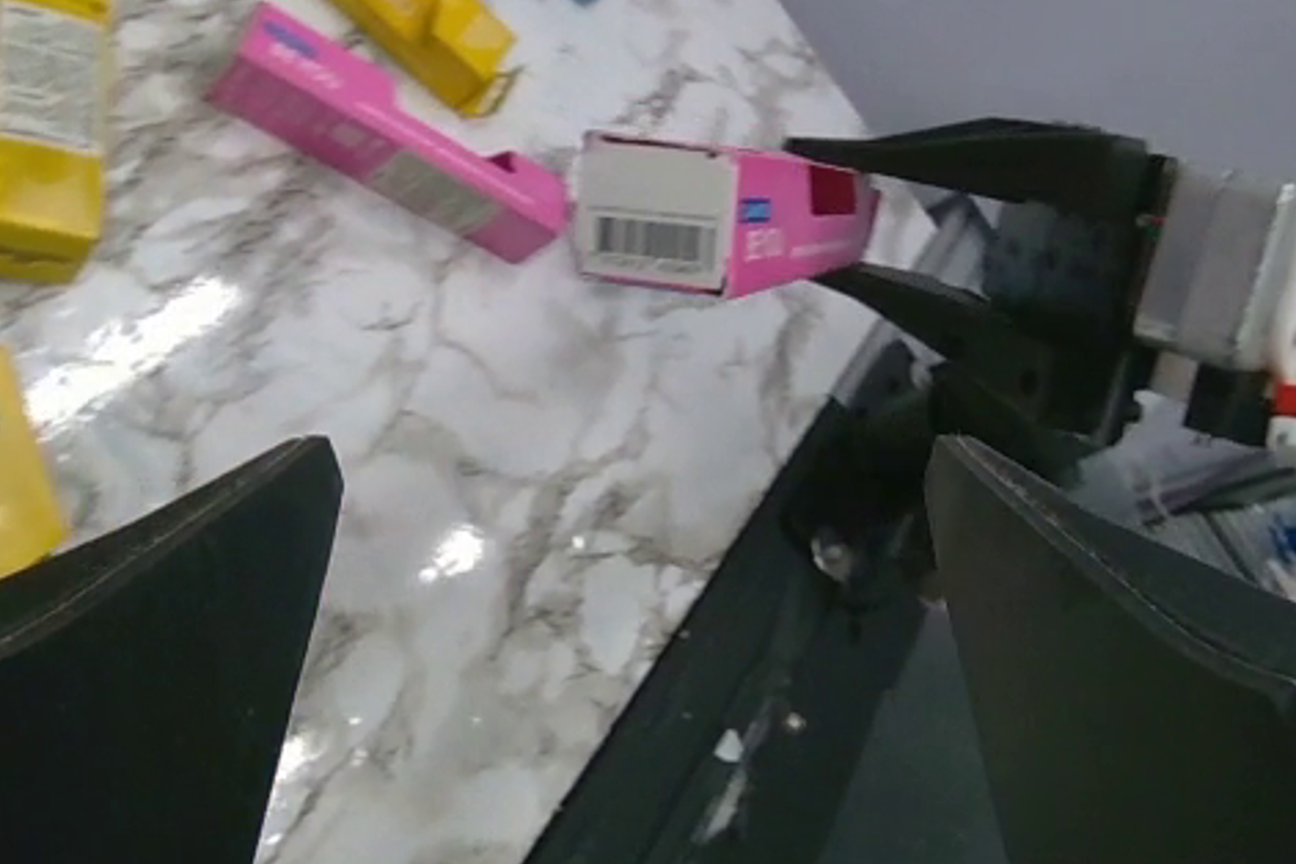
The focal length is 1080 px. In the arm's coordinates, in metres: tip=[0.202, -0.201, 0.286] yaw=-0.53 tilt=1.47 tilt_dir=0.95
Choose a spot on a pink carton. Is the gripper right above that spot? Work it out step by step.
Pink carton: at (290, 83)
Spot straight below the gripper: (54, 745)
Error right in the picture ≈ 0.008 m
Error up in the picture ≈ 0.247 m
Picture right, in the arm's axes = (cos(yaw), sin(yaw)) = (cos(-0.53), sin(-0.53)) = (0.863, -0.506)
Picture up, in the arm's axes = (-sin(yaw), cos(yaw)) = (0.506, 0.863)
Move = error right · picture right + error up · picture up = 0.008 · (0.863, -0.506) + 0.247 · (0.506, 0.863) = (0.132, 0.209) m
Goal = tip + move = (0.202, -0.201) + (0.132, 0.209) = (0.334, 0.008) m
Length of the move = √(0.132² + 0.209²) = 0.247 m
Lined up (within 0.02 m)? 0.247 ≥ 0.02, so no
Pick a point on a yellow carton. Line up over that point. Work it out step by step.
Yellow carton: at (28, 221)
Spot straight below the gripper: (54, 745)
Error right in the picture ≈ -0.059 m
Error up in the picture ≈ 0.146 m
Picture right, in the arm's axes = (cos(yaw), sin(yaw)) = (cos(-0.53), sin(-0.53)) = (0.863, -0.506)
Picture up, in the arm's axes = (-sin(yaw), cos(yaw)) = (0.506, 0.863)
Move = error right · picture right + error up · picture up = -0.059 · (0.863, -0.506) + 0.146 · (0.506, 0.863) = (0.023, 0.156) m
Goal = tip + move = (0.202, -0.201) + (0.023, 0.156) = (0.225, -0.045) m
Length of the move = √(0.023² + 0.156²) = 0.158 m
Lined up to begin with (within 0.02 m)? 0.158 ≥ 0.02, so no
